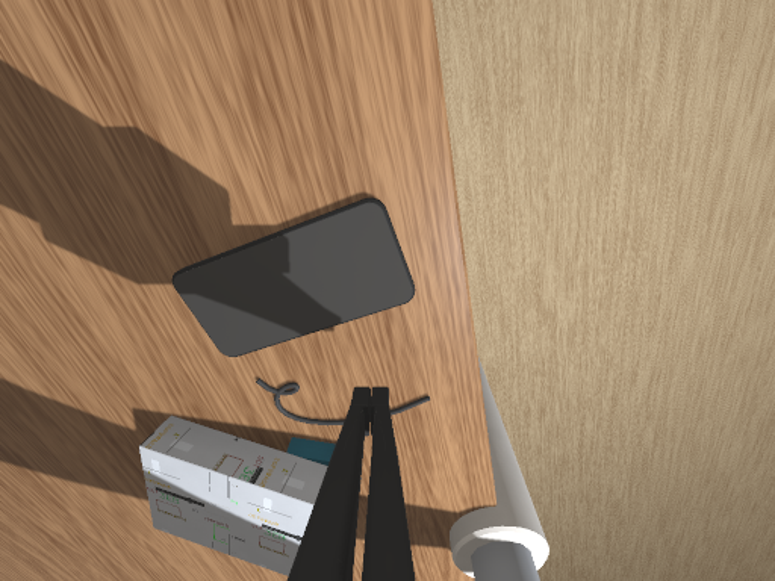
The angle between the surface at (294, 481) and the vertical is 0°.
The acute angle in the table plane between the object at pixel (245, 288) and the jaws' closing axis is 20°.
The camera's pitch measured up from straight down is 26°.
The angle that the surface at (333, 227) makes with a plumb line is 90°.
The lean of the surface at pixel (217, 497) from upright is 80°.
